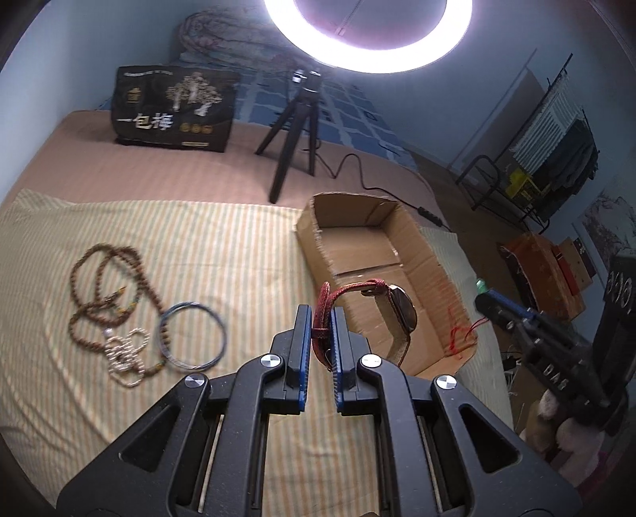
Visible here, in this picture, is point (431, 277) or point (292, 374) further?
point (431, 277)

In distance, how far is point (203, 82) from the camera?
0.949 ft

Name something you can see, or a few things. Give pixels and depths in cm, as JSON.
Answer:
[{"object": "open brown cardboard box", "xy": [314, 243], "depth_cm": 27.0}]

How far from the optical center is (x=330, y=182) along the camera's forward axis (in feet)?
1.510

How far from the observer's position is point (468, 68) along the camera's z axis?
1.186 m

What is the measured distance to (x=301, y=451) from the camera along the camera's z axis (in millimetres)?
181

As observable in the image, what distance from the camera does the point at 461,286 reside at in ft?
1.375

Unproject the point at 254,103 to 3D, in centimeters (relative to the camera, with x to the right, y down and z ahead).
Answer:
(-18.5, -42.9, 60.2)

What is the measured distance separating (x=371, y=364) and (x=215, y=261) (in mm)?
239

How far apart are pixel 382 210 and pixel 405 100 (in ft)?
5.251

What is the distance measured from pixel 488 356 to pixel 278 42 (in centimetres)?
123.7

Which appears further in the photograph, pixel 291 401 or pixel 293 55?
pixel 293 55

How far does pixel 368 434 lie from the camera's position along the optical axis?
21.2 centimetres

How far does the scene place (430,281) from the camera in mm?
337

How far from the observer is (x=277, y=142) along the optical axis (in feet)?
1.584

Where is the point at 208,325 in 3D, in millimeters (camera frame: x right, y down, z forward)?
(-113, 76, 225)

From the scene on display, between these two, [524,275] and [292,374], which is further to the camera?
[524,275]

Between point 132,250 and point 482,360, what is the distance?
55.6 cm
